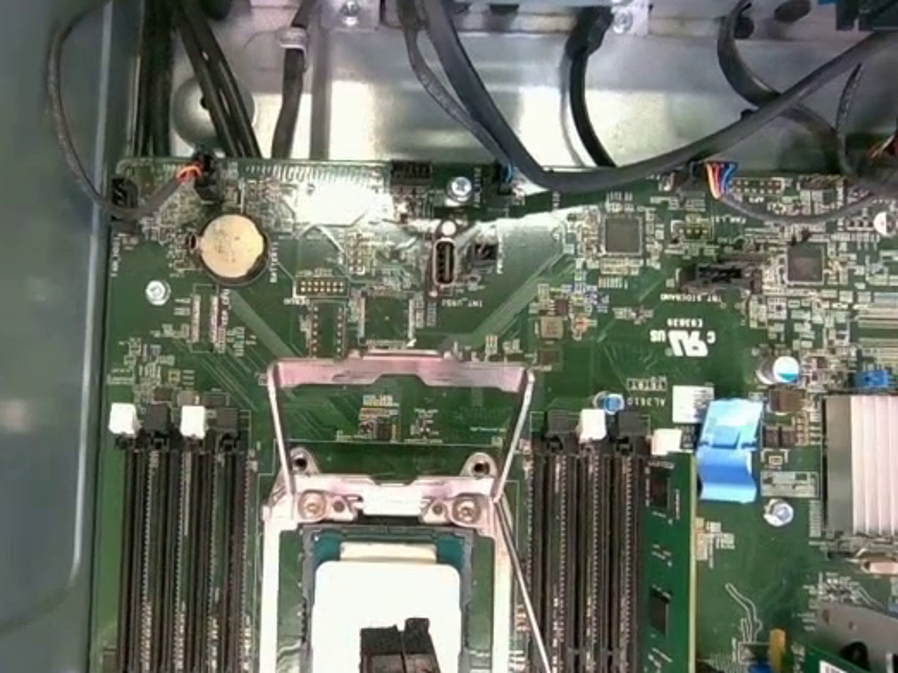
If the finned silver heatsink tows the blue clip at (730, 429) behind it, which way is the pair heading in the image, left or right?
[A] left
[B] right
B
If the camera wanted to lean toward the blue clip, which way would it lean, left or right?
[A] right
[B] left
A
